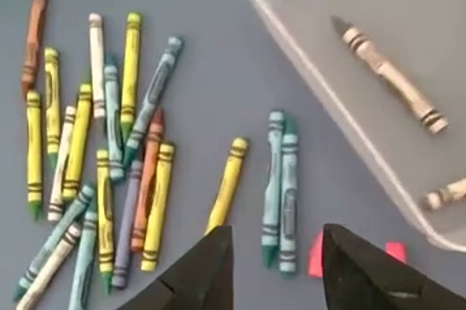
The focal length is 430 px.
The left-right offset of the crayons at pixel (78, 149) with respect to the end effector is 0.117 m left.
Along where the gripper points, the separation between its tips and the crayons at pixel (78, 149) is 0.172 m.
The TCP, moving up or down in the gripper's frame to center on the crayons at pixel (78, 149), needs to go 0.027 m down.
